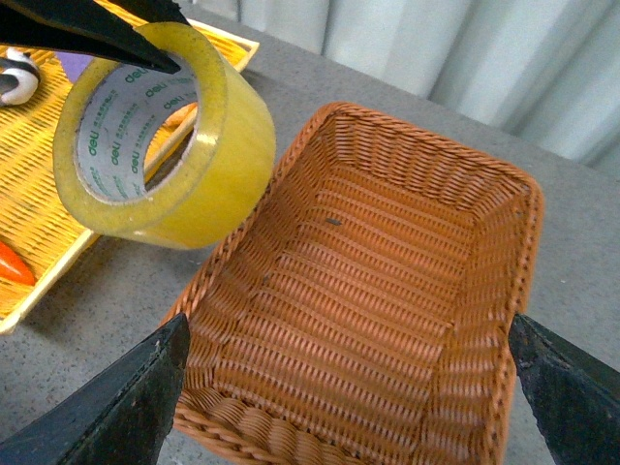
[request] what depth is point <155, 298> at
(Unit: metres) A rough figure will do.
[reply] 0.34 m.
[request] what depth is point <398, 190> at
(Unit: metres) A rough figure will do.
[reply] 0.43 m.
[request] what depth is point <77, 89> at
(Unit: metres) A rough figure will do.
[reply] 0.20 m.
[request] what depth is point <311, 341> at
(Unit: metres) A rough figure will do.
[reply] 0.32 m.
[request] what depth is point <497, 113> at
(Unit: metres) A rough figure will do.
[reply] 0.53 m.
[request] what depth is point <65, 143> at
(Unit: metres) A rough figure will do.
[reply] 0.20 m.
